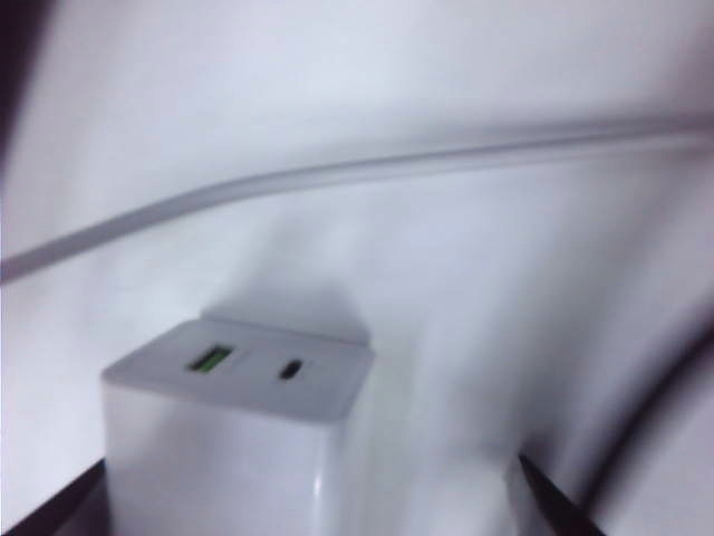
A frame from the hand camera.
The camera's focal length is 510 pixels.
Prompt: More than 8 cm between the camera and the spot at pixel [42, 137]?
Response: yep

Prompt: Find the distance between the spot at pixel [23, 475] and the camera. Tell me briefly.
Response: Close to 13.8 cm.

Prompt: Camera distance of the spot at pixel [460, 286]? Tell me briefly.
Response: Somewhere near 9.7 cm.

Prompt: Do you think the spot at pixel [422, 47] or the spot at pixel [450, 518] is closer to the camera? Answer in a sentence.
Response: The spot at pixel [422, 47] is nearer the lens.

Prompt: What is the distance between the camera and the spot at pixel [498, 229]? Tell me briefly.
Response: About 9.1 cm.

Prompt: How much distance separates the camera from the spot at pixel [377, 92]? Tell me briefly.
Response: 8.9 cm, roughly.

